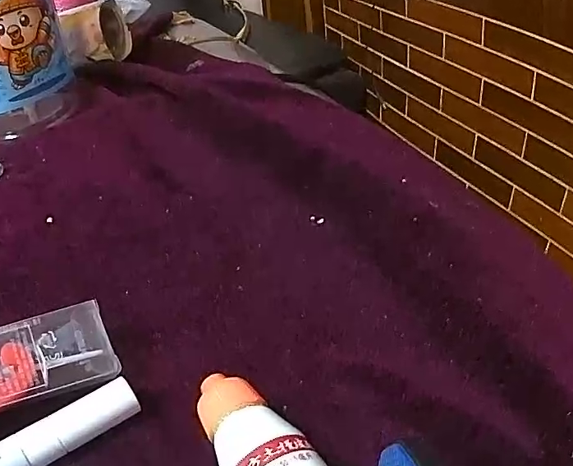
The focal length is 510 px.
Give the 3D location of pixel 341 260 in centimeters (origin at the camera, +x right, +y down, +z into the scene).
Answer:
(2.4, 1.2, 22.0)

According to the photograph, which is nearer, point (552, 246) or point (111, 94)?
point (111, 94)

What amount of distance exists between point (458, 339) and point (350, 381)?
0.04 m

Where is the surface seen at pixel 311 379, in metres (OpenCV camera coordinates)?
(0.010, 0.050, 0.171)

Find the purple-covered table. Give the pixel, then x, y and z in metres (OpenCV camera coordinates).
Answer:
[272, 251], at (-0.006, 0.008, 0.227)

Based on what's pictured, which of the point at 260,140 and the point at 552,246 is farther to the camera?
the point at 552,246

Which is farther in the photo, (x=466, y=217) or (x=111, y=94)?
(x=111, y=94)

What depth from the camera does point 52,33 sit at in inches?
13.05

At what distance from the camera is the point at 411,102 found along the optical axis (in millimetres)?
981

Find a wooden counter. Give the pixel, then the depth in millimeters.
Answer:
(560, 103), 668 millimeters

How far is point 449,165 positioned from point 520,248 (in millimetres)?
774

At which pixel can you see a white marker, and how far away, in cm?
[59, 436], 13.9 cm

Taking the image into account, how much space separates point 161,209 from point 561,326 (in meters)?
0.20

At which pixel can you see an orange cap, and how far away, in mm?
(230, 403), 143 mm

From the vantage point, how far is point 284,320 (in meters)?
0.20

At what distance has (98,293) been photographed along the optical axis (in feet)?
0.68

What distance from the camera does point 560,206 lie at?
72.2 cm

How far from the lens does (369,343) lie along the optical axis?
0.602 feet

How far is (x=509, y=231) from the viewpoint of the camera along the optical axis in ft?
0.72

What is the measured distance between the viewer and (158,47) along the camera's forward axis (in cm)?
44.6

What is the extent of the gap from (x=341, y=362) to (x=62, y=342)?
0.327ft
